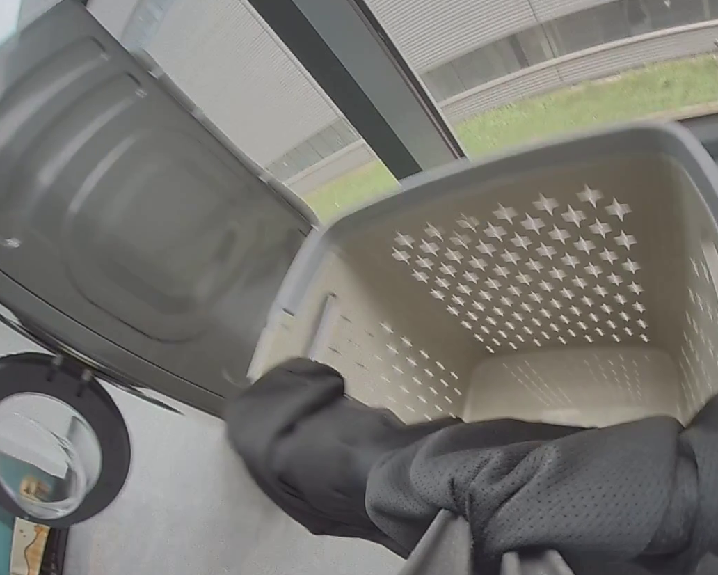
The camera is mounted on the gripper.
From where the picture was taken, pixel column 571, row 232 is about 28.8 cm away.
Pixel column 223, row 336 sits 56.2 cm from the camera.
The image puts pixel column 697, row 45 at a depth of 37.8 cm.
Of pixel column 318, row 498 and pixel column 536, row 58, nearest the camera position is pixel column 318, row 498.
The real-world distance between pixel column 697, row 45 and pixel column 628, row 51 is approximately 13.0 cm.
Pixel column 628, row 51 and pixel column 637, row 193 differ in depth, and the closer of them is pixel column 637, row 193.
The Euclidean distance from pixel column 637, row 193 to pixel column 536, row 58 measures 49.3 cm.
Measured point to point, pixel column 318, row 498 and pixel column 223, row 336 are 37.5 cm apart.
